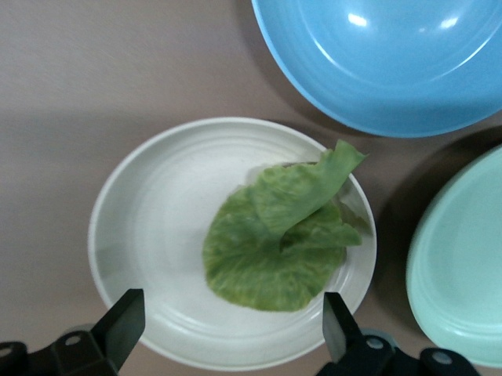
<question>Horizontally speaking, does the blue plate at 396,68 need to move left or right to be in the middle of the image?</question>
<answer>left</answer>
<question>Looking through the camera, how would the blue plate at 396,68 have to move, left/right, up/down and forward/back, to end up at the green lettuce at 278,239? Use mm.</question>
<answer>left: 72 mm, down: 111 mm, forward: 24 mm</answer>
